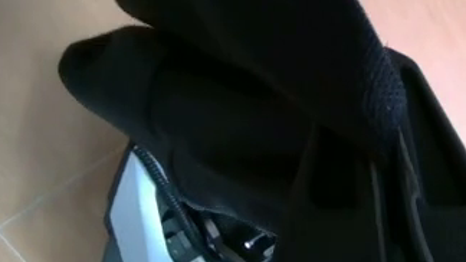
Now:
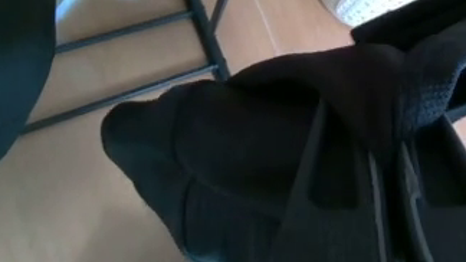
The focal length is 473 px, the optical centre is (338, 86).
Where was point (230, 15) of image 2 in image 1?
out of view
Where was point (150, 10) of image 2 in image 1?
out of view
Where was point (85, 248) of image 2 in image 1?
[29, 98]
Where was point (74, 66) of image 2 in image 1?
out of view
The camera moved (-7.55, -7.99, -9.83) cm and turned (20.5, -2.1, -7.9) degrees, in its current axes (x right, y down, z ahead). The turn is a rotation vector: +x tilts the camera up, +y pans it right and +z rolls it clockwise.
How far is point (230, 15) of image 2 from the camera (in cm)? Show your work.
Match in image 1: out of view, so can't triangulate
Depth ≈ 136.5 cm
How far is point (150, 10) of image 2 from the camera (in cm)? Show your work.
Match in image 1: out of view, so can't triangulate
Depth ≈ 128.3 cm
